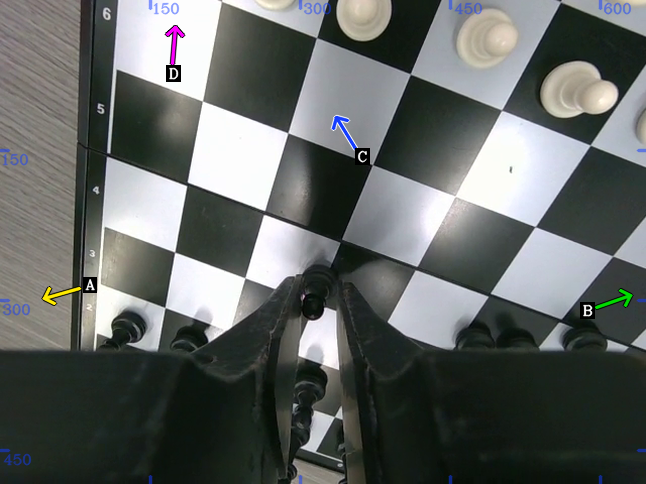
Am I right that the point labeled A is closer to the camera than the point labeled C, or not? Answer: No.
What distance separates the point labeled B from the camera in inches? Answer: The range from the camera to the point labeled B is 5.9 in.
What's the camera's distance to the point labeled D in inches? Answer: Along the camera's viewing axis, the point labeled D is 4.9 in out.
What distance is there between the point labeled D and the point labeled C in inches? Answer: A string stretched from the point labeled D to the point labeled C would measure 2.3 in.
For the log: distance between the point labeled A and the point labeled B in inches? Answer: The vector from the point labeled A to the point labeled B has a length of 10.8 in.
